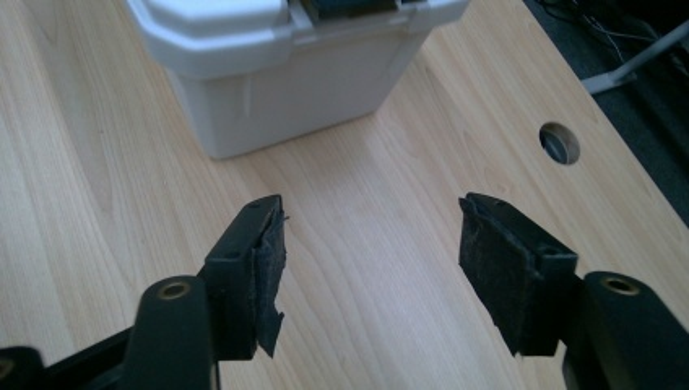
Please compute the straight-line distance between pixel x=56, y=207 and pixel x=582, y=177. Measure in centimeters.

44.3

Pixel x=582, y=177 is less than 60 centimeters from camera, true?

yes

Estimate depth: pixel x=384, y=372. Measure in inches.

9.8

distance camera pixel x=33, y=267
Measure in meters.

0.215

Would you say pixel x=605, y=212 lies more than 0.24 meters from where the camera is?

yes

